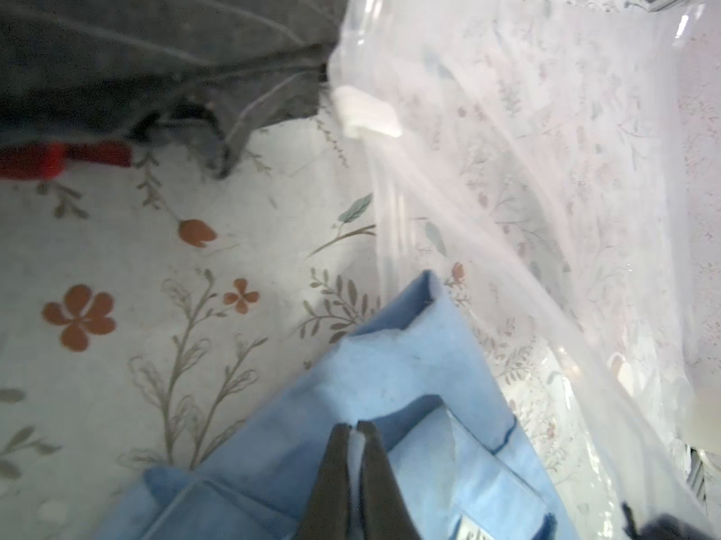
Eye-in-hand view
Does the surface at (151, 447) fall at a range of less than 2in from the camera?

no

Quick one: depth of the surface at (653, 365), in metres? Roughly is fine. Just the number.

0.37

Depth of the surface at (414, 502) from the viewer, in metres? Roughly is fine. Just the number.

0.06

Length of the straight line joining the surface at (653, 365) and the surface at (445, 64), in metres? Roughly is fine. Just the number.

0.43

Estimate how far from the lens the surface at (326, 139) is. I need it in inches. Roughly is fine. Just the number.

5

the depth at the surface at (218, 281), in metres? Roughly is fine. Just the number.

0.10

